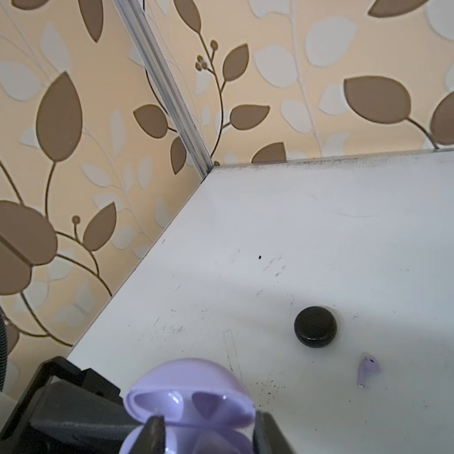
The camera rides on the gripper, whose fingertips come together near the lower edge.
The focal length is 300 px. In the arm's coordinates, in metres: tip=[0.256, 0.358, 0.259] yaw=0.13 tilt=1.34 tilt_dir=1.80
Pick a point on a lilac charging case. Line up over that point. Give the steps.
Lilac charging case: pixel (190, 391)
Where the gripper would land: (217, 442)
Offset right in the picture ≈ -0.005 m
Offset up in the picture ≈ 0.013 m
Picture right, in the arm's axes = (cos(yaw), sin(yaw)) = (cos(0.13), sin(0.13)) = (0.992, 0.130)
Picture up, in the arm's axes = (-sin(yaw), cos(yaw)) = (-0.130, 0.992)
Move = offset right · picture right + offset up · picture up = -0.005 · (0.992, 0.130) + 0.013 · (-0.130, 0.992) = (-0.007, 0.012) m
Goal = tip + move = (0.256, 0.358) + (-0.007, 0.012) = (0.249, 0.370) m
Distance to move = √((-0.007)² + 0.012²) = 0.014 m
Lined up already (within 0.02 m)? 0.014 < 0.02, so yes
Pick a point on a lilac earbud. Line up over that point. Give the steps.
Lilac earbud: pixel (369, 366)
Where the gripper would land: (217, 442)
Offset right in the picture ≈ 0.078 m
Offset up in the picture ≈ 0.132 m
Picture right, in the arm's axes = (cos(yaw), sin(yaw)) = (cos(0.13), sin(0.13)) = (0.992, 0.130)
Picture up, in the arm's axes = (-sin(yaw), cos(yaw)) = (-0.130, 0.992)
Move = offset right · picture right + offset up · picture up = 0.078 · (0.992, 0.130) + 0.132 · (-0.130, 0.992) = (0.060, 0.141) m
Goal = tip + move = (0.256, 0.358) + (0.060, 0.141) = (0.316, 0.499) m
Distance to move = √(0.060² + 0.141²) = 0.153 m
Lined up already (within 0.02 m)? 0.153 ≥ 0.02, so no
